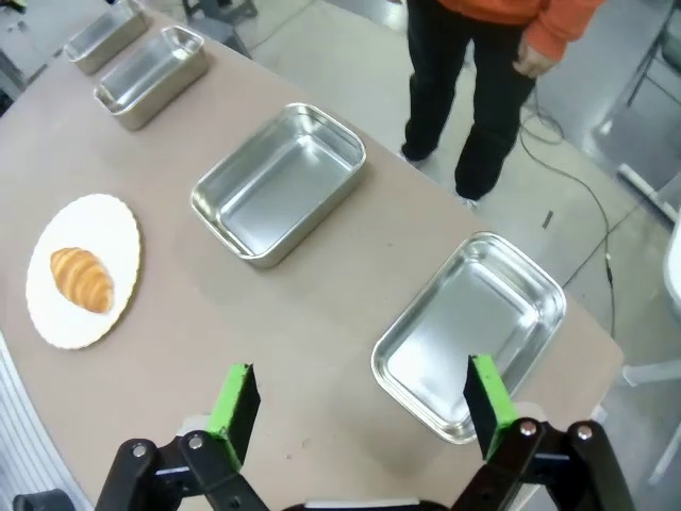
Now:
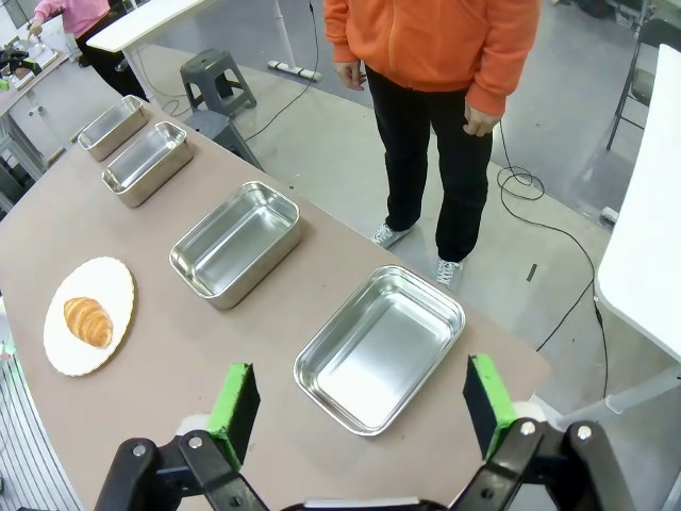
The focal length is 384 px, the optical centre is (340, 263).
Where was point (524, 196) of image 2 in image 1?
[542, 138]
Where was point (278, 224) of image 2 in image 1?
[325, 158]
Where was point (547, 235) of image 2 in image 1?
[564, 183]
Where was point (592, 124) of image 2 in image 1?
[614, 76]
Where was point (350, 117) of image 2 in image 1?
[364, 33]
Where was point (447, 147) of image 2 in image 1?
[487, 81]
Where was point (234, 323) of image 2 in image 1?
[276, 286]
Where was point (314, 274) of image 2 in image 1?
[377, 228]
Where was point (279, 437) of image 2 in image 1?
[339, 431]
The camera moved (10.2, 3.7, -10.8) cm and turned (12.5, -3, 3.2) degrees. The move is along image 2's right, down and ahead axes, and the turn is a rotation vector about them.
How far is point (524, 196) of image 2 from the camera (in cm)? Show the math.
Match in image 1: (542, 138)
Lens distortion: too large to triangulate
Depth by eye ≈ 164.1 cm
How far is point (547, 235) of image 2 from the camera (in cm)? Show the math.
Match in image 1: (564, 183)
Lens distortion: too large to triangulate
Depth by eye ≈ 151.8 cm
